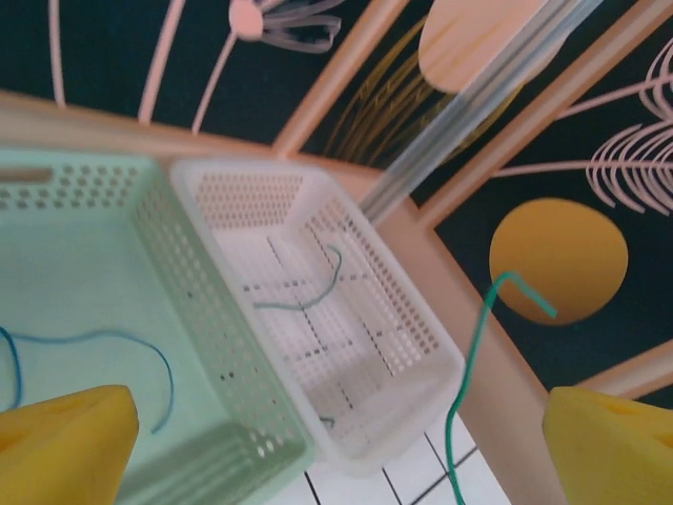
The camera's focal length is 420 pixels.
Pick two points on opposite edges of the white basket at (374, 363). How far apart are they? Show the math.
True size ≈ 35.5 cm
Edges: (252, 158), (413, 441)
Size in pixels = √((413 − 252)² + (441 − 158)²) = 326 px
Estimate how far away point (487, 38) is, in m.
0.552
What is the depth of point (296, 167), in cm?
55.9
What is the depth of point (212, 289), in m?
0.389
